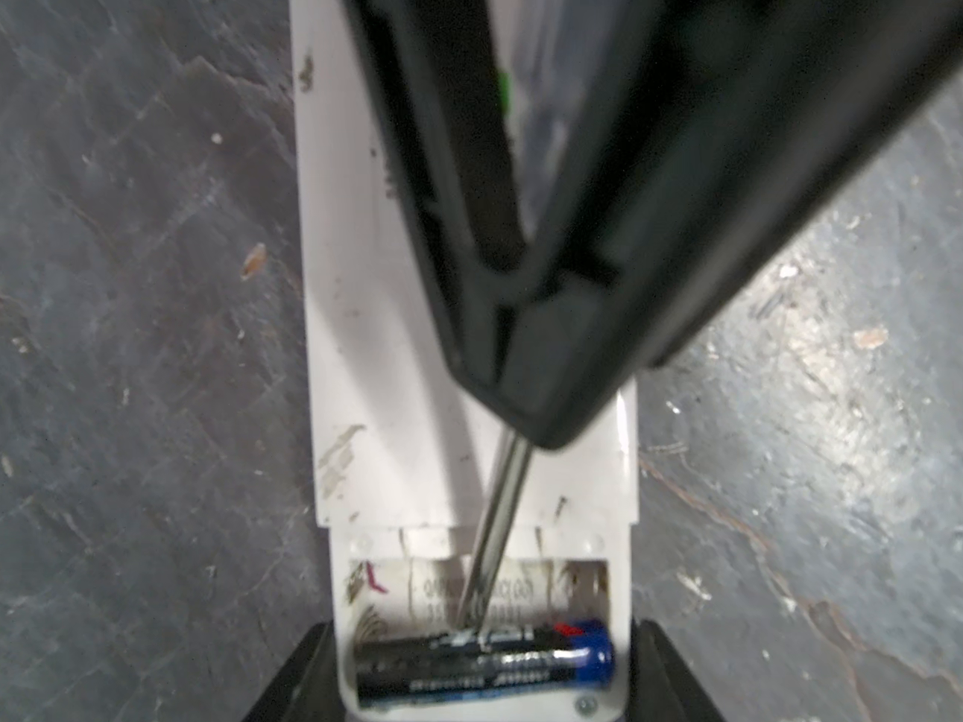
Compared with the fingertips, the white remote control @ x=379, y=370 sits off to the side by 1.6 centimeters left.
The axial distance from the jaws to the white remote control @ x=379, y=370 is 1.3 centimeters.
